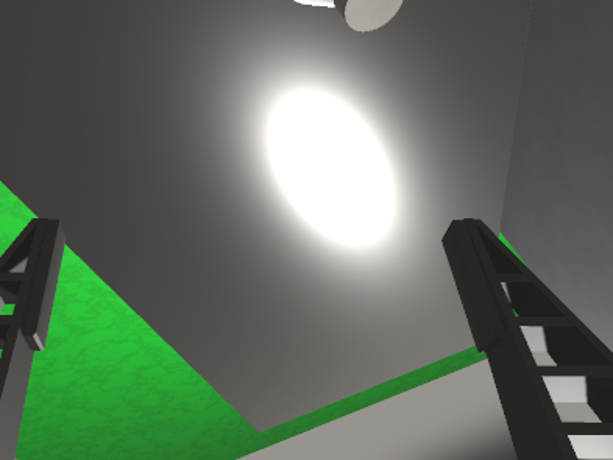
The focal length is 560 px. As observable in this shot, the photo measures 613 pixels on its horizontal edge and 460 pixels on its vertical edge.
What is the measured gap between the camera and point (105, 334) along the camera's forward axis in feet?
7.939

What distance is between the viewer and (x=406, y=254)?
87.7 centimetres

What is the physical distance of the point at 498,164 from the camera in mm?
775

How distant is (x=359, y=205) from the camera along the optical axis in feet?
2.388

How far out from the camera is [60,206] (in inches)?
20.78

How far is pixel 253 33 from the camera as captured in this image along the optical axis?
0.465m

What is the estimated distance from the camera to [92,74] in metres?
0.430

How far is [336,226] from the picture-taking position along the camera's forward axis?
2.450 ft

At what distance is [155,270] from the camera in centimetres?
67.1
